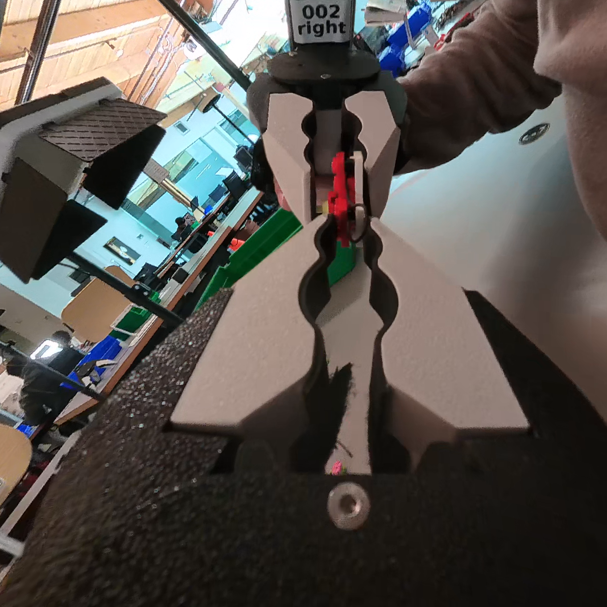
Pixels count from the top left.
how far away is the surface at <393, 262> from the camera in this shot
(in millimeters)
Around 102 mm.
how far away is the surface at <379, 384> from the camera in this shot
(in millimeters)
Around 77 mm.
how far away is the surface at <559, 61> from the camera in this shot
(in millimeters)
Around 146 mm.
